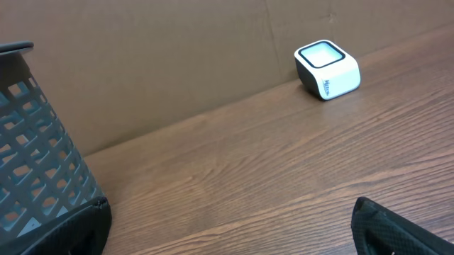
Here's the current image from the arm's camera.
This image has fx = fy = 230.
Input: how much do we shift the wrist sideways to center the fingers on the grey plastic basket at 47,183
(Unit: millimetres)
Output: Left: 205 mm
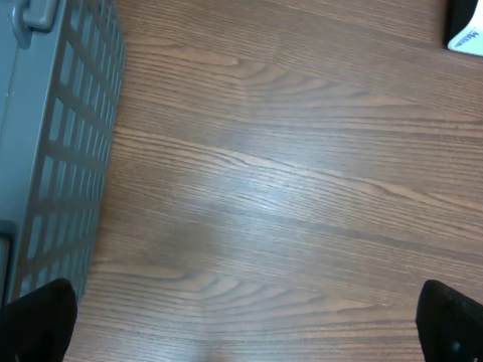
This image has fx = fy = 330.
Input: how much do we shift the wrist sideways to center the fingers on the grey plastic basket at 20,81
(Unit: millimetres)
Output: Left: 108 mm
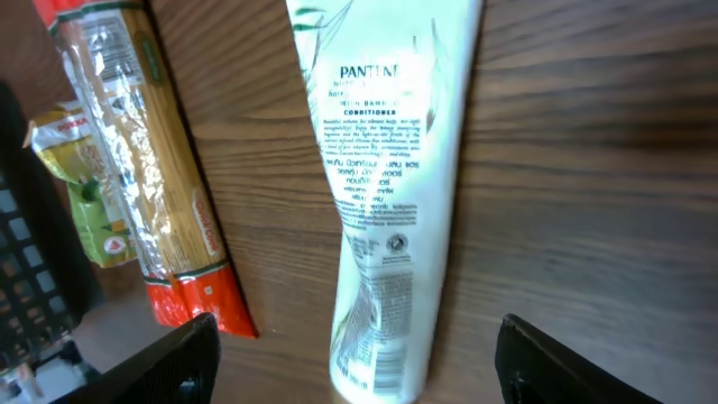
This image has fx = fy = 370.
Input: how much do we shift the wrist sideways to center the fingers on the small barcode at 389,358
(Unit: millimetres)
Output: Right: 15 mm
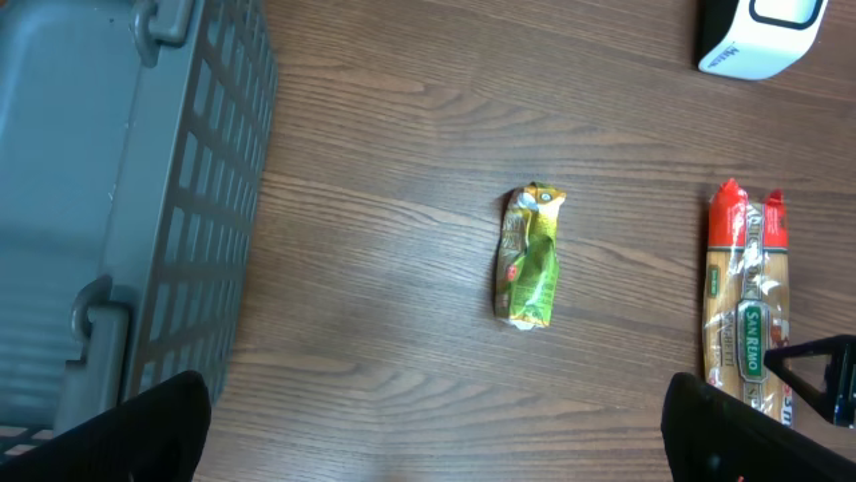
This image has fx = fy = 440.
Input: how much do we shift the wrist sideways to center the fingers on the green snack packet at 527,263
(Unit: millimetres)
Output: Right: 87 mm
